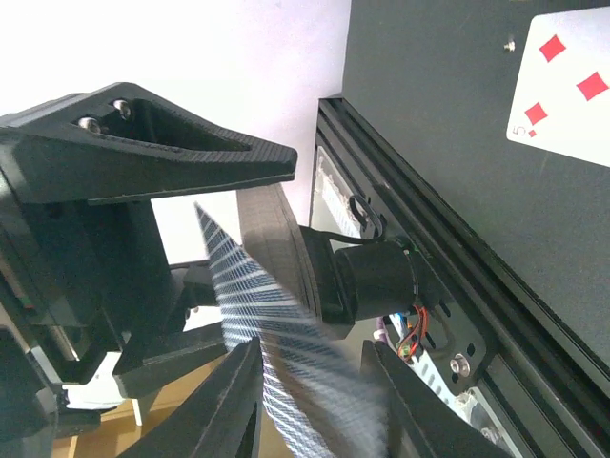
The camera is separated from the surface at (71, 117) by 12 cm.
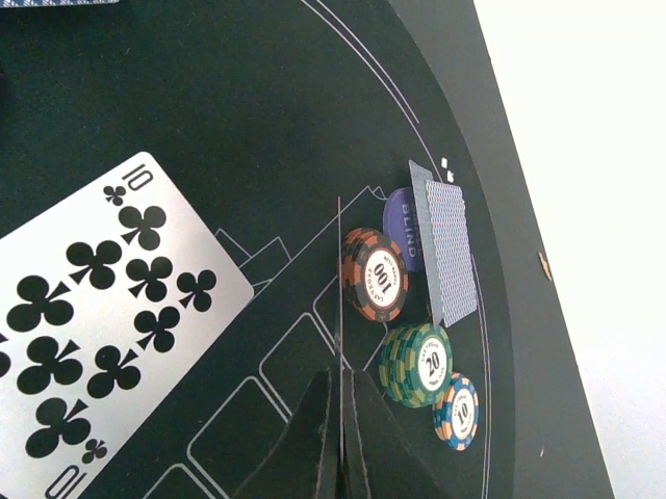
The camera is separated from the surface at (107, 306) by 12 cm.
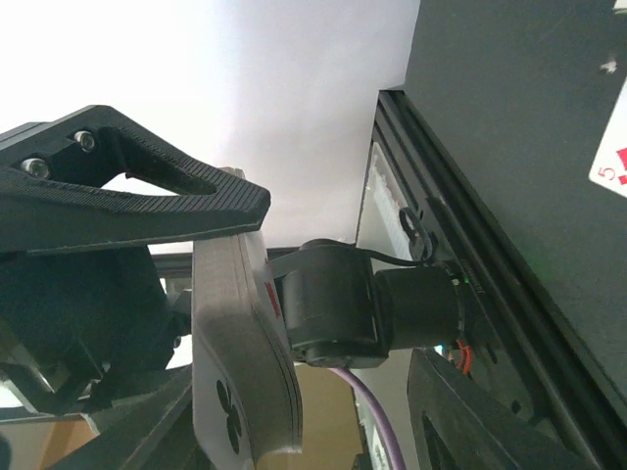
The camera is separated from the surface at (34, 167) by 12 cm.
